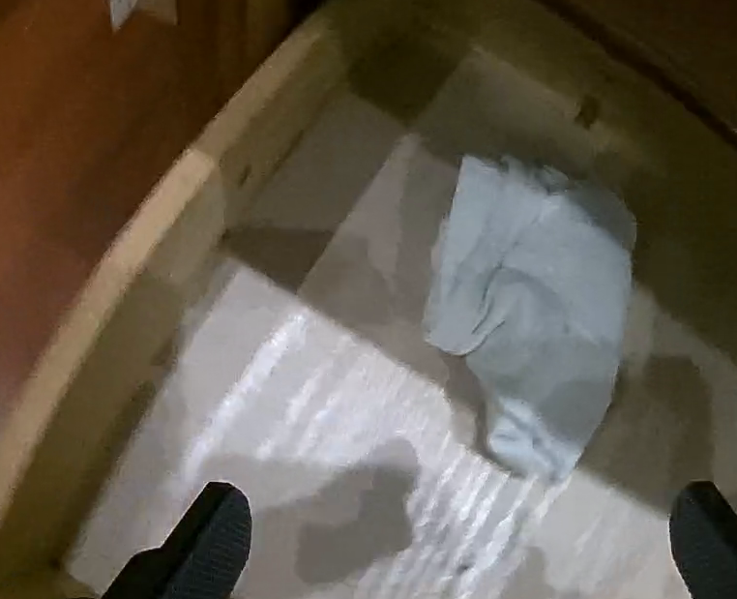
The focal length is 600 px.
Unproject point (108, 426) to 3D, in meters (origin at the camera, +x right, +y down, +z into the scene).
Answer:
(-0.088, 0.040, 0.182)

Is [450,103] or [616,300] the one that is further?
[450,103]

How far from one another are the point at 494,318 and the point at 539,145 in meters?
0.10

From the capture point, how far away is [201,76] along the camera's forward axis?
8.04 inches

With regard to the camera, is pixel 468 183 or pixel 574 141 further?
pixel 574 141

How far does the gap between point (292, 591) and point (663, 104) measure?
251mm

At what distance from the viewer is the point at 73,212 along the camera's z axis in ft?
1.50

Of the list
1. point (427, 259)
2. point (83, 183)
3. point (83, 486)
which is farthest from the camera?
point (83, 183)

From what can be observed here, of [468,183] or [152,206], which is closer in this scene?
[152,206]

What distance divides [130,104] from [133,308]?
40.5 cm

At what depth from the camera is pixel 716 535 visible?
0.08 meters

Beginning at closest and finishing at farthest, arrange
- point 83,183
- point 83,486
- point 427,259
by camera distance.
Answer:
point 83,486 < point 427,259 < point 83,183

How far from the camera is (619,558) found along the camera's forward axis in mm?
209

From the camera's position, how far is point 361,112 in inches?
9.15

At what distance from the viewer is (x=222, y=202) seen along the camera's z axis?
0.591ft

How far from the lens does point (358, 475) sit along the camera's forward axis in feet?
0.67

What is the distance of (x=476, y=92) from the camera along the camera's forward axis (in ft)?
0.81

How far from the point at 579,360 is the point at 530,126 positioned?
4.34 inches

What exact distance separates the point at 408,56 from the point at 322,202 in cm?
7.8

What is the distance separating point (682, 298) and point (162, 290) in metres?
0.21

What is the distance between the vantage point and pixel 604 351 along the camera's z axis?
0.649 feet

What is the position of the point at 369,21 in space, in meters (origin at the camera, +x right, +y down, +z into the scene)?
(-0.002, -0.100, 0.198)

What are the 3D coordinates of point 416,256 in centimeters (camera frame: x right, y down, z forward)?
(1.8, -1.6, 22.5)
